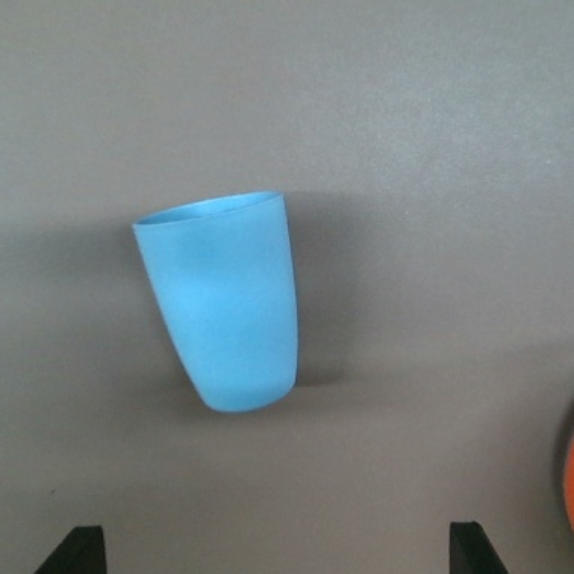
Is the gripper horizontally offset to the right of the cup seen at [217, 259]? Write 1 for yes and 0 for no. 1
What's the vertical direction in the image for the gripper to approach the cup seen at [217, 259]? up
